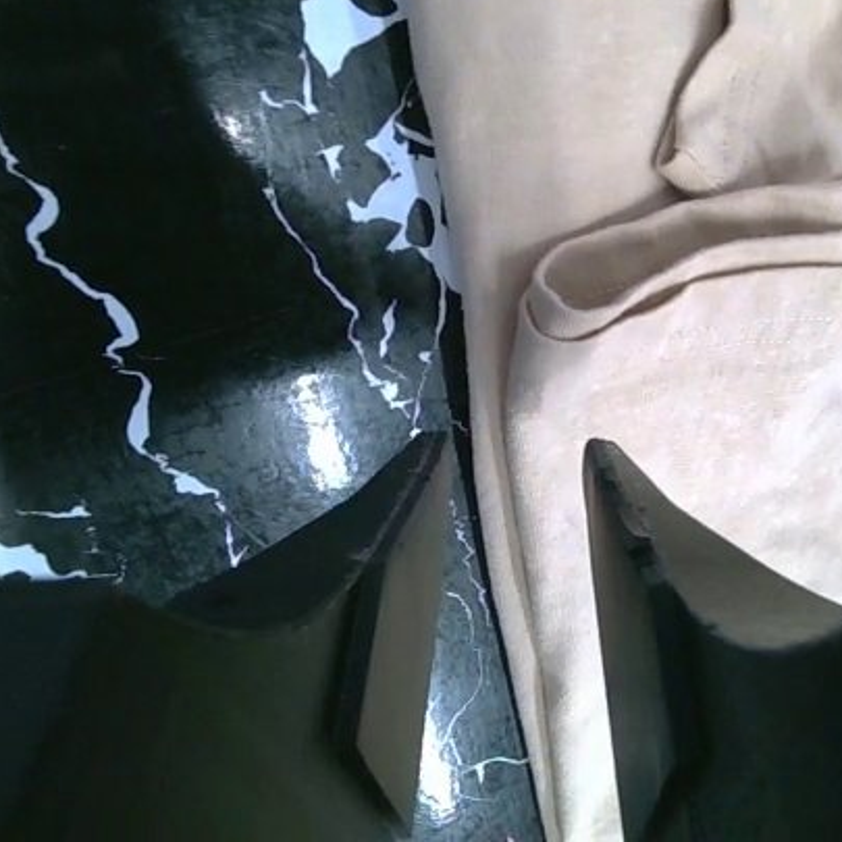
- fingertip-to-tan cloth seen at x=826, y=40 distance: 5 inches
